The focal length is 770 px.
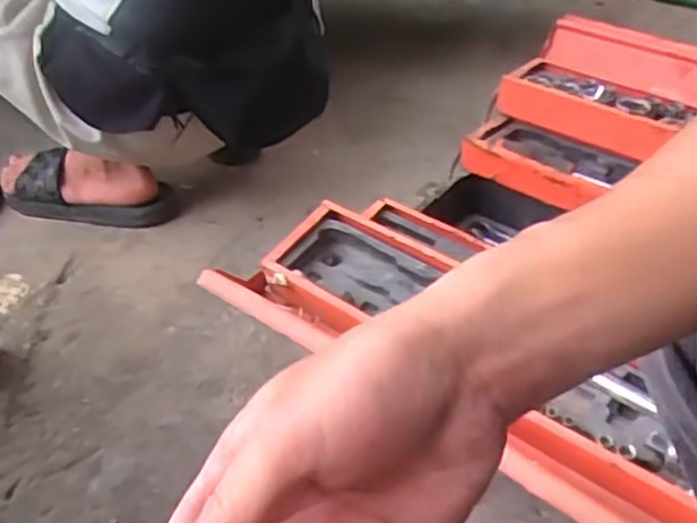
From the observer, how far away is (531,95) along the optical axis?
3.111 ft

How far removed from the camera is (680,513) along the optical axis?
0.536m

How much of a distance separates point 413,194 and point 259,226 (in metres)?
0.233

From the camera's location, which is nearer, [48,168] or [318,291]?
[318,291]

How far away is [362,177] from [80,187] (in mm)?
398

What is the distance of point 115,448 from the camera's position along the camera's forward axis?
0.774 m

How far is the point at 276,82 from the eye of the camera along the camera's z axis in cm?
92.3

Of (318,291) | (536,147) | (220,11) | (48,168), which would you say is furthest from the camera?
(48,168)

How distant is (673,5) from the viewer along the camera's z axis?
1.656 metres

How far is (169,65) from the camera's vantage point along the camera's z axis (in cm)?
84.6

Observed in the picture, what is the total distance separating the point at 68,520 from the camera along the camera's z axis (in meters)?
0.715

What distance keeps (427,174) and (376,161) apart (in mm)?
82

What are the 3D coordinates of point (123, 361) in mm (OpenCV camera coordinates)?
(-251, 112, 862)

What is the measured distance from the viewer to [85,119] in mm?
873

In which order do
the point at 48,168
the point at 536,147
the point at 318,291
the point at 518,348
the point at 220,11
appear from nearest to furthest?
1. the point at 518,348
2. the point at 318,291
3. the point at 220,11
4. the point at 536,147
5. the point at 48,168

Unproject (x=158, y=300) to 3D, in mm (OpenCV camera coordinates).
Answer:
(-232, 48, 945)

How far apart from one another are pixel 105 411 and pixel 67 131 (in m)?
0.332

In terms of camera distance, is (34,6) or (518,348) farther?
(34,6)

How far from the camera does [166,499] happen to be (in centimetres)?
73.2

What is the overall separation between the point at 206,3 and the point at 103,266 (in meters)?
0.365

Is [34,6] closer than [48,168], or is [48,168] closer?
[34,6]

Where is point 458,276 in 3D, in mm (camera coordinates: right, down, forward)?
(39, 5, 274)

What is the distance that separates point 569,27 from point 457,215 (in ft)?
0.959
